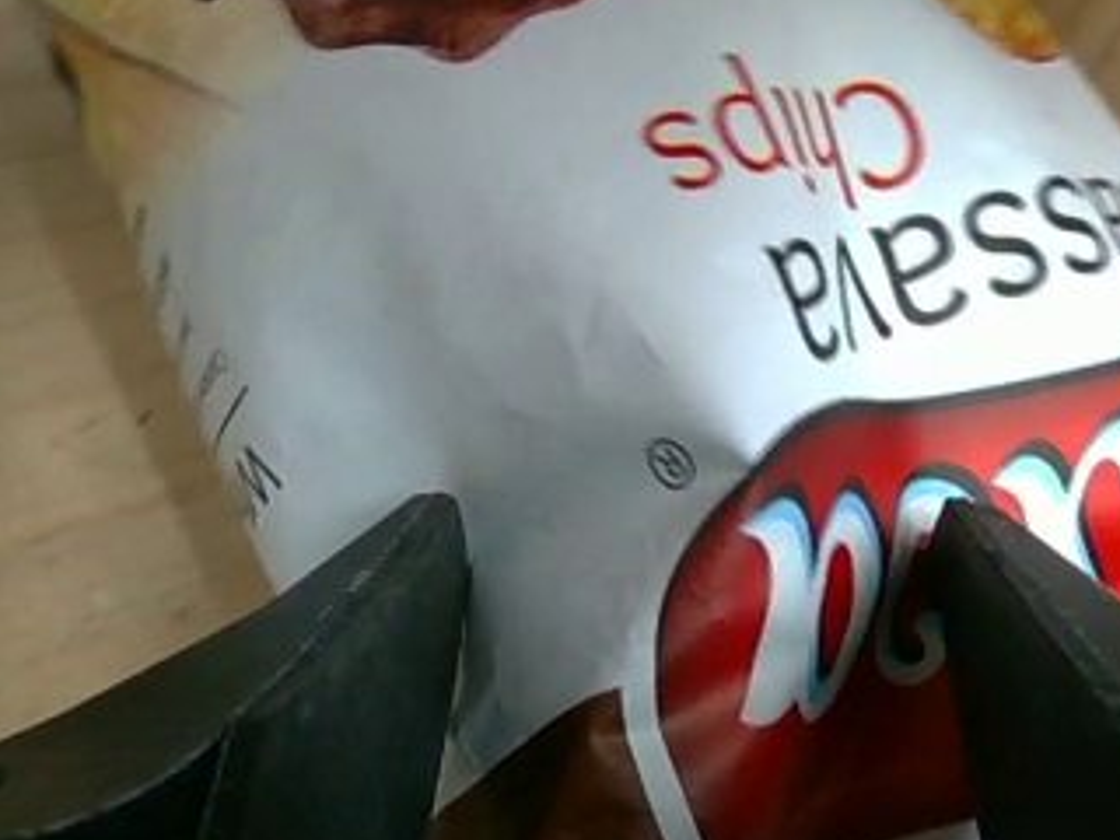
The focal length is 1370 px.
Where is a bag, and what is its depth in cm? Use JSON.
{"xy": [603, 162], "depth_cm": 14.7}
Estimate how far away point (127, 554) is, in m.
0.18
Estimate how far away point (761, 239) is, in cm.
14.5
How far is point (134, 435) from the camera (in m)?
0.20
